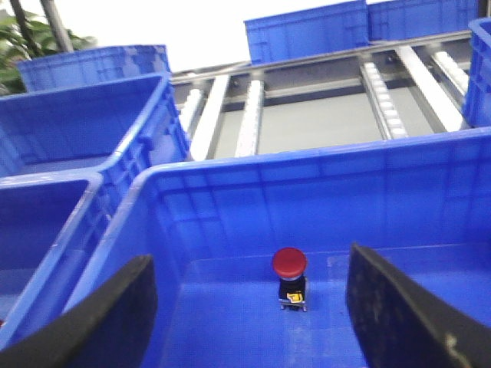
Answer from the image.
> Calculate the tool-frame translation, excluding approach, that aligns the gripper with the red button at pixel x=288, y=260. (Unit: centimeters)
right by 4.5 cm, down by 16.3 cm
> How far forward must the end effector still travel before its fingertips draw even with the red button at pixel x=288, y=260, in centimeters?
25.9 cm
